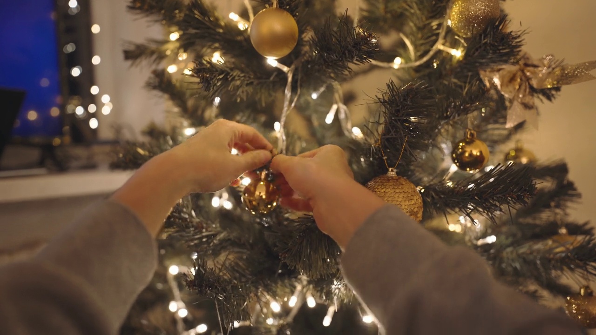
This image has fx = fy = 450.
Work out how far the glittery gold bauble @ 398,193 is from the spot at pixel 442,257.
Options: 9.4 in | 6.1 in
6.1 in
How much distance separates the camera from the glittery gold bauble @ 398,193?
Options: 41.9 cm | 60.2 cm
60.2 cm
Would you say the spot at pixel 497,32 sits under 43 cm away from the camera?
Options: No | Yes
No
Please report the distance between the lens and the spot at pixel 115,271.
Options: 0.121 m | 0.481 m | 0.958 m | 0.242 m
0.481 m
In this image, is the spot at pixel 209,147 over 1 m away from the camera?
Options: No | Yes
No
